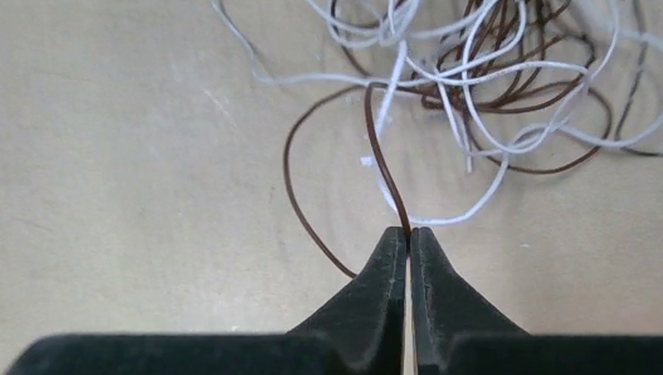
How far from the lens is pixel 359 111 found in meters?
0.254

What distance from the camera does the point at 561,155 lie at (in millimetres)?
237

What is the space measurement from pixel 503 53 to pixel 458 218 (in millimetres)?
78

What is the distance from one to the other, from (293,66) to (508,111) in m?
0.102

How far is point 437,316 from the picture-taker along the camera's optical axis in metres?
0.083

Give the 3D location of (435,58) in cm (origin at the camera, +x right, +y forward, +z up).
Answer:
(4.9, 24.8, 6.0)

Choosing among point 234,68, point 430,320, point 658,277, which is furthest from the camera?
point 234,68

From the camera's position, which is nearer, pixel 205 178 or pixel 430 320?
pixel 430 320

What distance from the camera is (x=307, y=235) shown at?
0.846 feet

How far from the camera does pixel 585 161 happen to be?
23.5 cm

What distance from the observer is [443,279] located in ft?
0.329

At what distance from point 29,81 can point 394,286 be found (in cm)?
25.1

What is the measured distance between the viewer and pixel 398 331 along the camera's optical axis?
0.264 ft

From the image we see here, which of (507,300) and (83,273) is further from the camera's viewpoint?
(83,273)

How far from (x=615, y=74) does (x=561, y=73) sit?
2.5cm

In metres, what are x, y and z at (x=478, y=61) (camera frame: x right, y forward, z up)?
(0.067, 0.240, 0.057)

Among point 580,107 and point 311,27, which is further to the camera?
point 311,27

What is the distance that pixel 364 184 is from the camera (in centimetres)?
25.3

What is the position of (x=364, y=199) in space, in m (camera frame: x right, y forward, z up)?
(0.016, 0.253, -0.005)

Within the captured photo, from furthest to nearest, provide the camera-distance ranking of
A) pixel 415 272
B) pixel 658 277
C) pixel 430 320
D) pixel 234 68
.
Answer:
pixel 234 68
pixel 658 277
pixel 415 272
pixel 430 320

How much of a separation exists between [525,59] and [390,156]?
0.076 m

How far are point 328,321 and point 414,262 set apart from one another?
0.109 ft

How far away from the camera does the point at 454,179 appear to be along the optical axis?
0.246 meters
